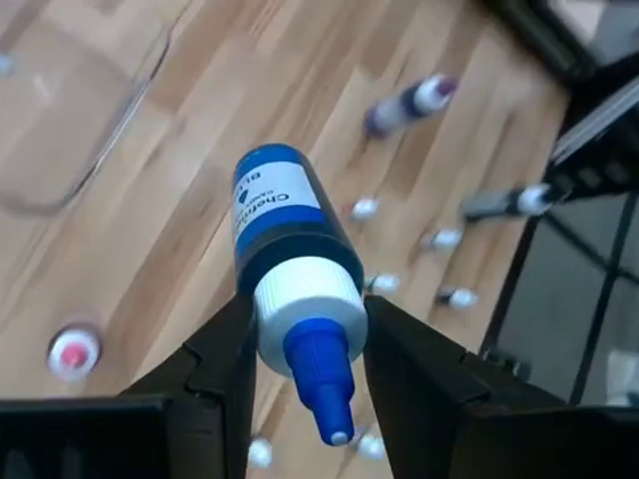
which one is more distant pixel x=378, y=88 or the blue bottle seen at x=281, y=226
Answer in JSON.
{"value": "pixel x=378, y=88"}
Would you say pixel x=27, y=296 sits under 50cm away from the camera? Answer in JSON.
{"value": true}
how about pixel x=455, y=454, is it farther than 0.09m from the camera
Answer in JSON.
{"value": false}
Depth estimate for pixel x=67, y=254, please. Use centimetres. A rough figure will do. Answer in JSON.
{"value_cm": 34}
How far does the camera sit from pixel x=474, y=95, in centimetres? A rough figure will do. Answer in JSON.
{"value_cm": 58}
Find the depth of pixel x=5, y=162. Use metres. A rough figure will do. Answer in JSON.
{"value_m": 0.32}
